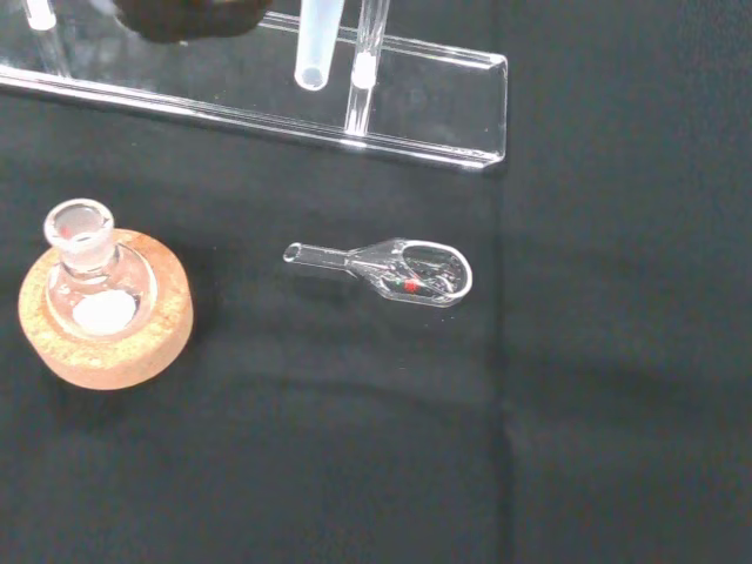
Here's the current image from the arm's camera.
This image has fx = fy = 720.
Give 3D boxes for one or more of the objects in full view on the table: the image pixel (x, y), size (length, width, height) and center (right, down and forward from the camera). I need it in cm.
glass weighing funnel: [423, 273], [10.7, 2.8, 2.5], [0.2, -0.6, 40.8] cm

